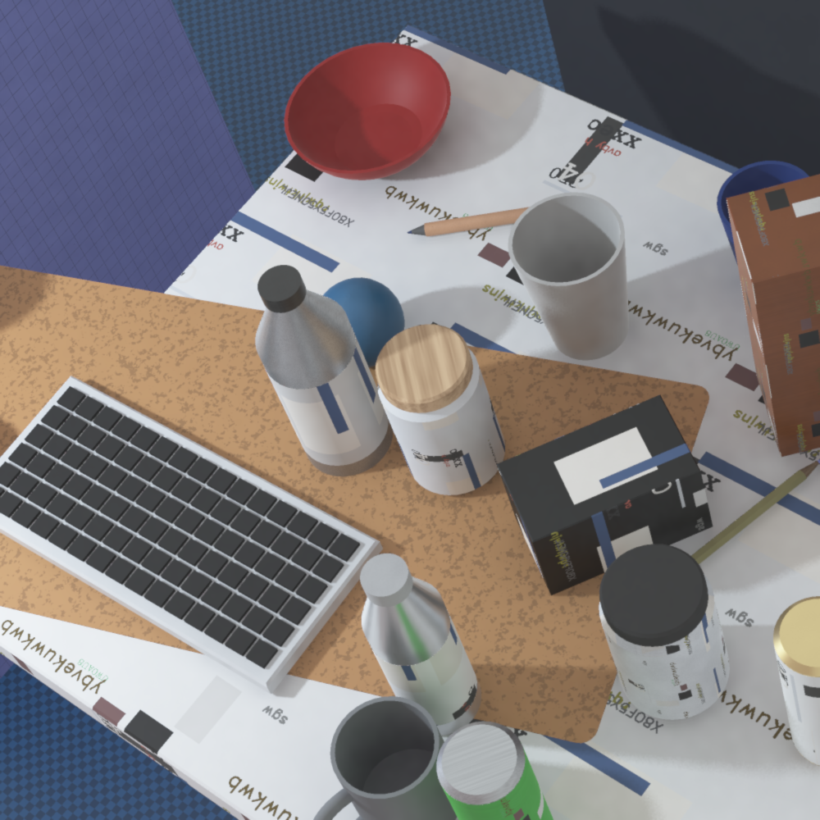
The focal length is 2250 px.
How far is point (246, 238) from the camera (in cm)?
175.9
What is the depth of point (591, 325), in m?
1.578
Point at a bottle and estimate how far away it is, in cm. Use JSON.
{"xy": [417, 643], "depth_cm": 138.1}
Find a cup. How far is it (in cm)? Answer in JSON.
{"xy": [571, 253], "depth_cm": 161.4}
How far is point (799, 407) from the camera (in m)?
1.493
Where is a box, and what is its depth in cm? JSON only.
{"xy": [606, 493], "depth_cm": 146.8}
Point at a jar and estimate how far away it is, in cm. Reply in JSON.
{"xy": [439, 409], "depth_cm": 149.6}
